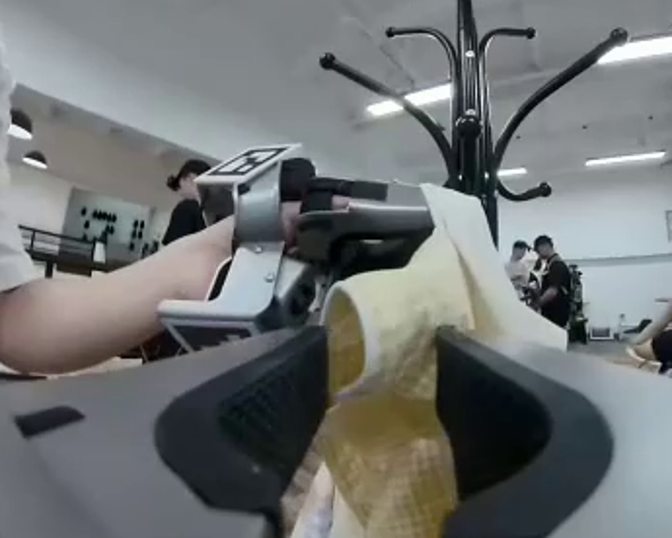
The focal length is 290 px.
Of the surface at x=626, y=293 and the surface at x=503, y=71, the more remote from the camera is the surface at x=626, y=293.
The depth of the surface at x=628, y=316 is 3.68 m.
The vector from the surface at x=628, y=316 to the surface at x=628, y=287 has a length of 0.51 m.
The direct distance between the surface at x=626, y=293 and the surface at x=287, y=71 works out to 6.35 m.
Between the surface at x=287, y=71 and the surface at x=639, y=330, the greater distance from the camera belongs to the surface at x=287, y=71.
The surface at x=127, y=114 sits 2.05 m from the camera.
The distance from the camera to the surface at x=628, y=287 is 3.66 m.
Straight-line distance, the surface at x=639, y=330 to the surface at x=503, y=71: 2.98 m.
